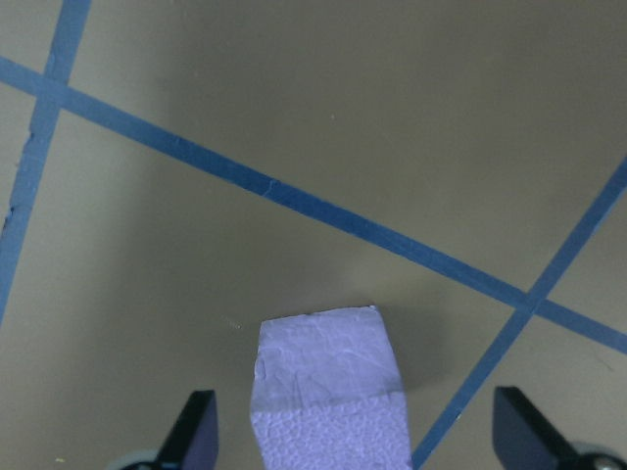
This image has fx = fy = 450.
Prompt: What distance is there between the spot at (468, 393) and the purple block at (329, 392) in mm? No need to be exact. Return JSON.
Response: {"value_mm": 109}

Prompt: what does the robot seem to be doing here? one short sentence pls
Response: it seems to be lining its gripper up to grab a light purple block.

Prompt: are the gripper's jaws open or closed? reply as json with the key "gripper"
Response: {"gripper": "open"}

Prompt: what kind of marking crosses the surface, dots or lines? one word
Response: lines

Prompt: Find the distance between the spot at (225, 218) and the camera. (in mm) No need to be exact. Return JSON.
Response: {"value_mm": 209}

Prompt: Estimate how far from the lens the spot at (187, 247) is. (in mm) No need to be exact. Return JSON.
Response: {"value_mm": 214}

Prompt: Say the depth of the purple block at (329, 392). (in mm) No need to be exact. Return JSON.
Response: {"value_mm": 175}

